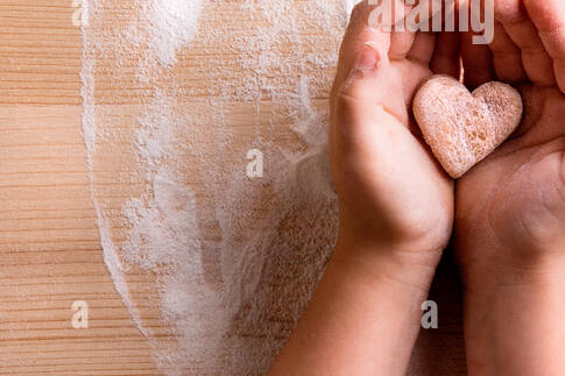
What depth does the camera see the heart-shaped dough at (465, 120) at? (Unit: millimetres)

408 millimetres

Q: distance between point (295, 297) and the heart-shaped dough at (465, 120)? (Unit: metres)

0.087 metres

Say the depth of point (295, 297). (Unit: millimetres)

417 millimetres

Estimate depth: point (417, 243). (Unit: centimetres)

39.9 centimetres

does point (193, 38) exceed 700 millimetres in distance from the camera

no

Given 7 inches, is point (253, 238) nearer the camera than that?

no

